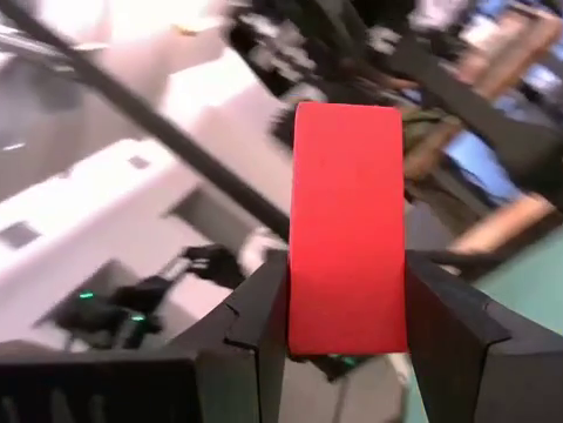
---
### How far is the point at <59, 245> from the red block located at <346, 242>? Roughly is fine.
approx. 4.2 meters

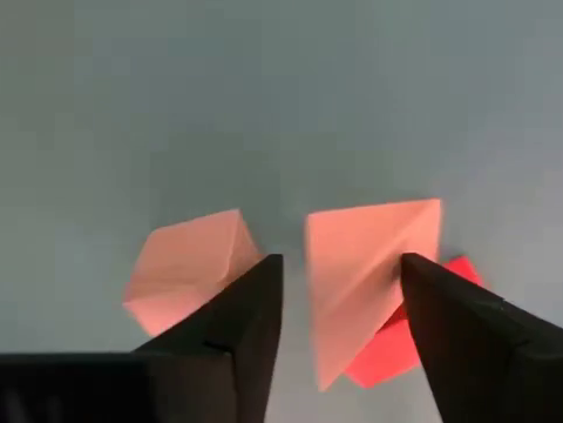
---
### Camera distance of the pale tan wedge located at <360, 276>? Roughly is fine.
approx. 0.1 meters

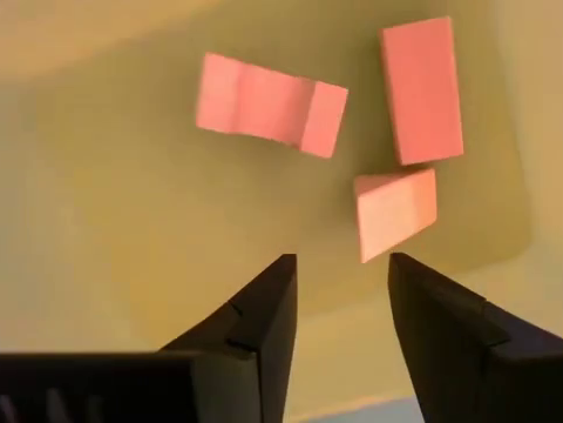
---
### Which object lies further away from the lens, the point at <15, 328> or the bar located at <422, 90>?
the point at <15, 328>

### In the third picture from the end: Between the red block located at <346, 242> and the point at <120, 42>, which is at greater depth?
the point at <120, 42>

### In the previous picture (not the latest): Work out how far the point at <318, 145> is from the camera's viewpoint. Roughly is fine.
approx. 0.1 meters

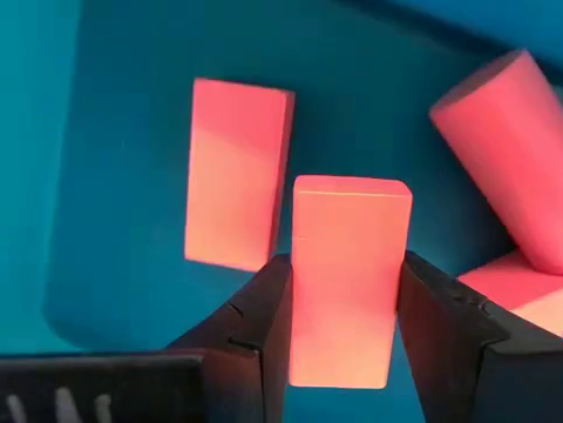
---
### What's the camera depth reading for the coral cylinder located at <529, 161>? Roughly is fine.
approx. 0.1 meters

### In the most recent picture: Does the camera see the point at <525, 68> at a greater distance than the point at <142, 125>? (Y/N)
N

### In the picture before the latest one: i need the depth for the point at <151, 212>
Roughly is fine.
approx. 0.2 meters

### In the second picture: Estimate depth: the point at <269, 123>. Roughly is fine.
approx. 0.1 meters

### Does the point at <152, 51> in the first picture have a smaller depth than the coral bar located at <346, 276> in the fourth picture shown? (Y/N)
N

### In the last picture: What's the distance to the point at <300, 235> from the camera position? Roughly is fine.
approx. 0.1 meters

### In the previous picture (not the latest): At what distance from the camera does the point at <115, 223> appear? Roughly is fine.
approx. 0.2 meters

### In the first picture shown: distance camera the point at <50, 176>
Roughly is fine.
approx. 3.9 meters

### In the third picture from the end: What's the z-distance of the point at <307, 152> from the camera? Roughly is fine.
approx. 0.1 meters

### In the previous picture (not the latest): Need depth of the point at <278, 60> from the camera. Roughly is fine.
approx. 0.2 meters

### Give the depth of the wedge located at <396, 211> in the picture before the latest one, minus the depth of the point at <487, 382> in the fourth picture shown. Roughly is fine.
0.1 meters

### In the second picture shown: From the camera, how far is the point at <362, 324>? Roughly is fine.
approx. 0.1 meters

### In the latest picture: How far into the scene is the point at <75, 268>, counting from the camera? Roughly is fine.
approx. 0.2 meters

